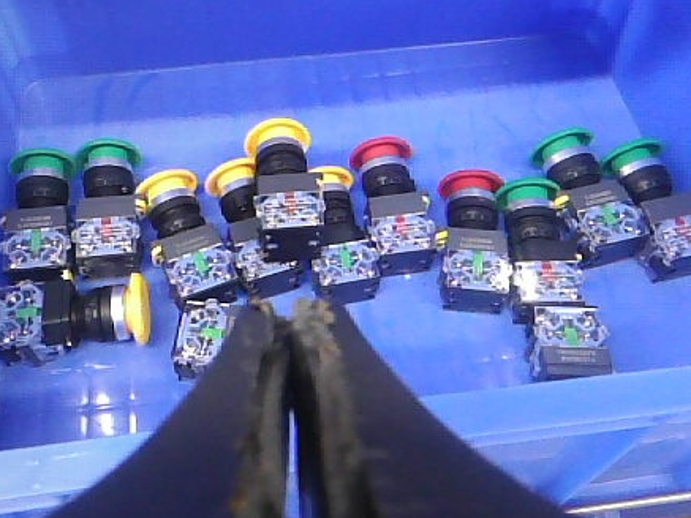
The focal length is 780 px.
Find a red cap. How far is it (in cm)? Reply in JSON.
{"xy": [467, 179], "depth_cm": 44.8}
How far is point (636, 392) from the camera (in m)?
0.245
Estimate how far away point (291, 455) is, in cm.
11.1
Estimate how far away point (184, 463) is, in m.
0.069
